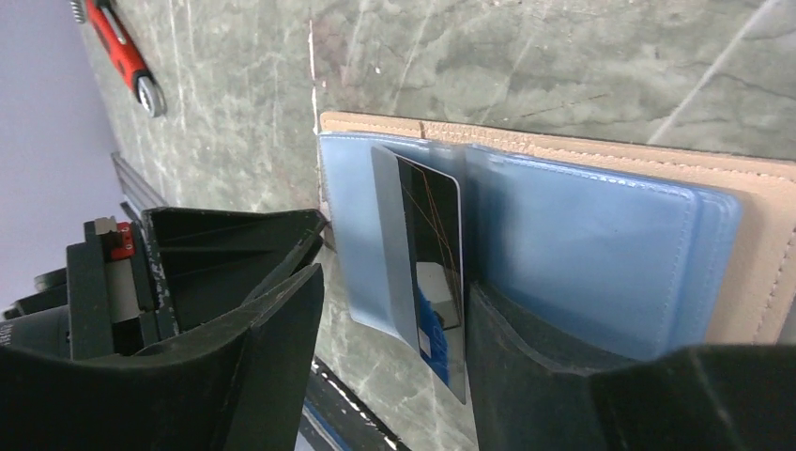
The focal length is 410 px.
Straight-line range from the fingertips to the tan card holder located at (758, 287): 103 mm.
